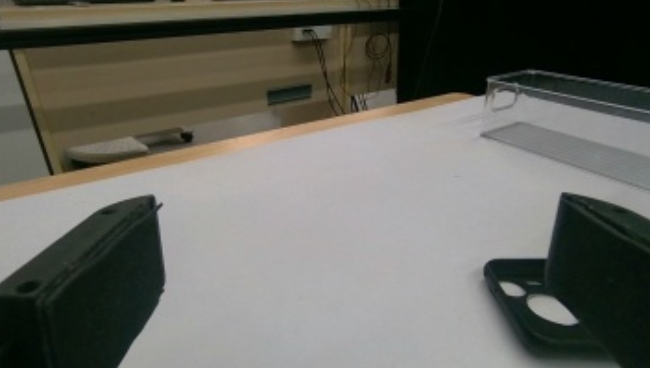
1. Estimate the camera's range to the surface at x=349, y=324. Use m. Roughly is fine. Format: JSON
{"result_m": 0.23}
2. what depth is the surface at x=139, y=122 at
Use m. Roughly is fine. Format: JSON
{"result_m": 1.41}
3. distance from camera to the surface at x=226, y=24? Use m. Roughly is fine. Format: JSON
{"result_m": 1.12}
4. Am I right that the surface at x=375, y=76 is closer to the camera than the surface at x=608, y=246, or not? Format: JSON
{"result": false}
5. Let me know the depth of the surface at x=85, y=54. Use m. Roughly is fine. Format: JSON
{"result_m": 1.23}
